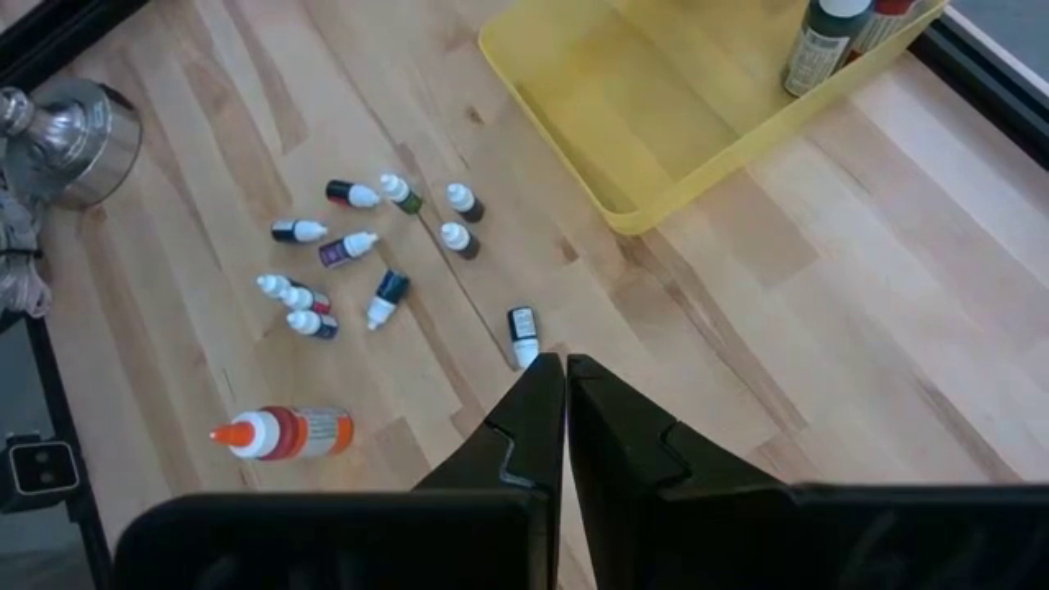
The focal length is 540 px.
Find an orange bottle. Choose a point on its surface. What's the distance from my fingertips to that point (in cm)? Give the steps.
Where the fingertips would meet: pixel (572, 383), depth ≈ 10.9 cm
Orange bottle: pixel (274, 433), depth ≈ 32.7 cm
Forward = object depth - fingertip depth = 32.7 - 10.9 = 21.8 cm
Right of the fingertips ≈ -16.2 cm
Down from the fingertips ≈ 6.8 cm
Distance = √(forward² + right² + down²) = √(21.8² + (-16.2)² + 6.8²) = 28.0 cm
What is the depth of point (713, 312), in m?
0.364
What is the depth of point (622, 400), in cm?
8.4
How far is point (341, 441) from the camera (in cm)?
39.3
